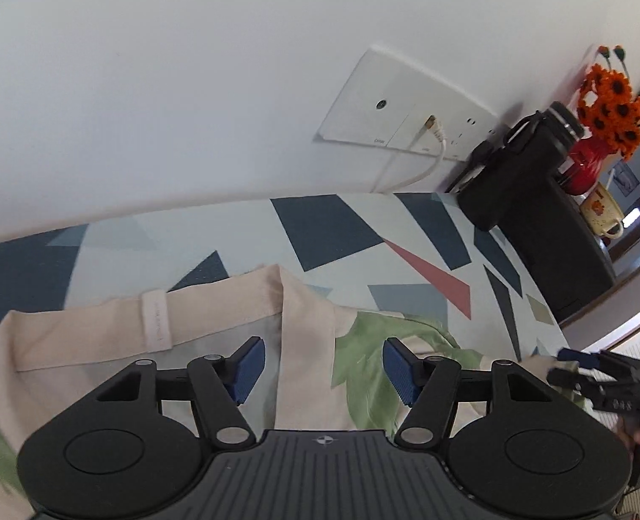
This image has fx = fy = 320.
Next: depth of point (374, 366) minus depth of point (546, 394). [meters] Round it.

Around 0.14 m

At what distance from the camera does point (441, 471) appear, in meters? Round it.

Around 0.05 m

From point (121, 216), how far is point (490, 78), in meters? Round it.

Around 0.40 m

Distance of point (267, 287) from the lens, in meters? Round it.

Around 0.22 m

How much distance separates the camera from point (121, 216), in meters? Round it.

Around 0.20 m

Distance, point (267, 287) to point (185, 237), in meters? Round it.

Around 0.07 m

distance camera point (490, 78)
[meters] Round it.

Around 0.29 m

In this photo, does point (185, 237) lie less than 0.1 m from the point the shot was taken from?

No

